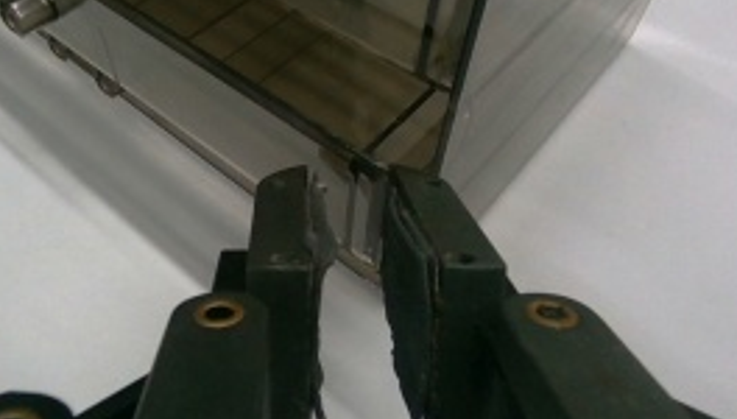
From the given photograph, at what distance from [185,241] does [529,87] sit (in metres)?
0.098

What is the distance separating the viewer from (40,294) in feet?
0.500

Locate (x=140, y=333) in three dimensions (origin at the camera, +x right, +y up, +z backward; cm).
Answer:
(-5.7, -3.1, -14.9)

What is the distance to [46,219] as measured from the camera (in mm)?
165

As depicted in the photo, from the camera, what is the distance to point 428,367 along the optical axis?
0.248 ft

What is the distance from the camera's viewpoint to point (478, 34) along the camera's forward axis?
0.090 metres

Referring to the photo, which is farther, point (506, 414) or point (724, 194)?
point (724, 194)

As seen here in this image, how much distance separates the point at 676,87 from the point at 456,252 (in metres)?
0.165

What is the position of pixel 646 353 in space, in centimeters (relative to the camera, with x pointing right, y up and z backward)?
(6.6, -3.4, -15.5)

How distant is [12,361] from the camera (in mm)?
142

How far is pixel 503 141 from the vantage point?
0.131 m

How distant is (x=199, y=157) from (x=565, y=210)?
0.107 meters

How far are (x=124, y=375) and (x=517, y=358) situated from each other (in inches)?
4.28

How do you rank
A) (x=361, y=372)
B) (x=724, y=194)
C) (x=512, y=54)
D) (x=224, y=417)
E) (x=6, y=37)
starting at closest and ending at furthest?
(x=224, y=417) → (x=512, y=54) → (x=361, y=372) → (x=724, y=194) → (x=6, y=37)

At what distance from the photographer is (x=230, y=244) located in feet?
0.538

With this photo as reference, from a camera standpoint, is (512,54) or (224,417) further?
(512,54)

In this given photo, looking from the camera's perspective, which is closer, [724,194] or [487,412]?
[487,412]

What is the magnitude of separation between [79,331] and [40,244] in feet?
0.101

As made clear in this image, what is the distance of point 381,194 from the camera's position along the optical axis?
0.092m

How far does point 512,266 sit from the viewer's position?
165 millimetres

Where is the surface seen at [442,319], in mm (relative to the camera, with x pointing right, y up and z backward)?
(8, -13, -74)

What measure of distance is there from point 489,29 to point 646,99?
131 mm

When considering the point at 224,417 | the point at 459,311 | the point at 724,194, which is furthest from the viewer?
the point at 724,194
